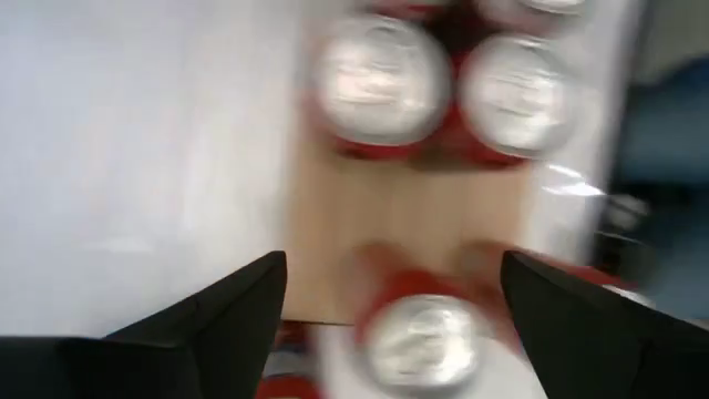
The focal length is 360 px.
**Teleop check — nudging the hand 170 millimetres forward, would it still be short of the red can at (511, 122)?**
no

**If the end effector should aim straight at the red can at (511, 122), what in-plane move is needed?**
right by 60 millimetres and up by 34 millimetres

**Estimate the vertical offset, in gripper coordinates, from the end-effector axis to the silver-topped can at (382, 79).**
up by 53 millimetres

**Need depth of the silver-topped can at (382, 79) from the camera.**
152 millimetres

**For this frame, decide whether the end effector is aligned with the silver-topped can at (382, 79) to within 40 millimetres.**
no

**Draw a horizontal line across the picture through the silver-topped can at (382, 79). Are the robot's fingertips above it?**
no

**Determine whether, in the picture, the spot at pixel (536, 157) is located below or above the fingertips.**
above

